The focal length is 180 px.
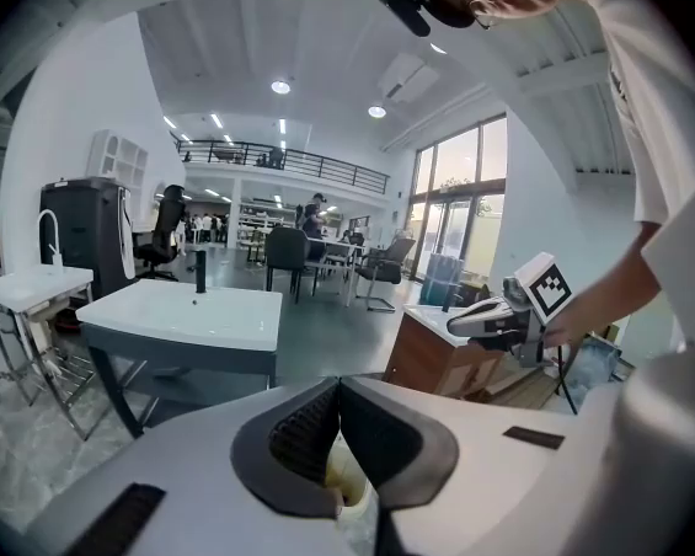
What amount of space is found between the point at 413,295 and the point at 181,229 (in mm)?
4915

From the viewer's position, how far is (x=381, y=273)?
86.73 inches

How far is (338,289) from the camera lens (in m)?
2.86

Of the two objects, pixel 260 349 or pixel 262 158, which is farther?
pixel 262 158

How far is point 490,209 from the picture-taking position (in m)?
3.40

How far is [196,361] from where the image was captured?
378 millimetres

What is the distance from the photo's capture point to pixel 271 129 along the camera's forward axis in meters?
4.86

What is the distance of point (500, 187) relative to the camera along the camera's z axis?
10.134 feet

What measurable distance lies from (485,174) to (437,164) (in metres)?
1.90

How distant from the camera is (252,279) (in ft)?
8.32

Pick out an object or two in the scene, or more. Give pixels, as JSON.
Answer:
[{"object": "trash bin", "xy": [342, 474]}]

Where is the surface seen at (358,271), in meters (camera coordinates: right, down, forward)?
(0.145, -0.089, 2.422)

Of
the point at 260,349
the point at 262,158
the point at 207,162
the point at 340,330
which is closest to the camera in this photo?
the point at 260,349

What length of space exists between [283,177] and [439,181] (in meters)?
4.70

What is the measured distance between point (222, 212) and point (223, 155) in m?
1.90

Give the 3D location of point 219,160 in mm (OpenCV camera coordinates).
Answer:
(-4088, -3890, 4731)

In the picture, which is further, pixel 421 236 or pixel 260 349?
pixel 421 236

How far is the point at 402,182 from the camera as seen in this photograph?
5984 millimetres
